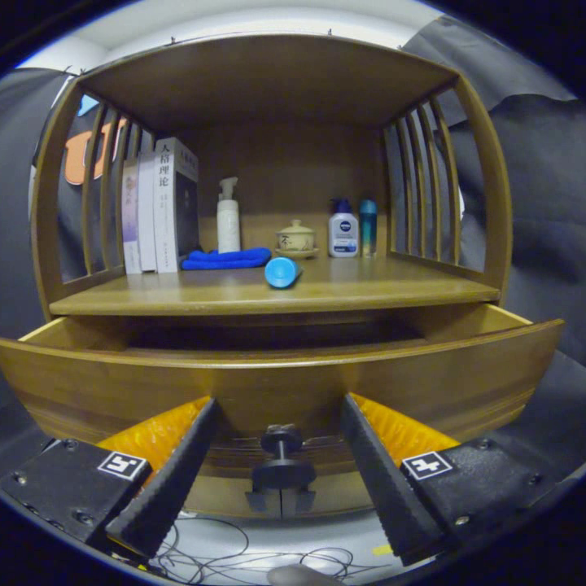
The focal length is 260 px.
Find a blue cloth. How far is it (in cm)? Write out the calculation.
Location: (244, 259)
Opposite edges: (183, 261), (271, 256)
Size in pixels = sqrt((271 - 183)^2 + (261 - 256)^2) = 88 px
True size ≈ 14.7 cm
Distance = focal length * true size / size in pixels = 260 * 14.7 / 88 = 43.4 cm
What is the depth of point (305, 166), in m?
0.502
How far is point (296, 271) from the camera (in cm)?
26.4
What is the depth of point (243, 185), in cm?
50.9
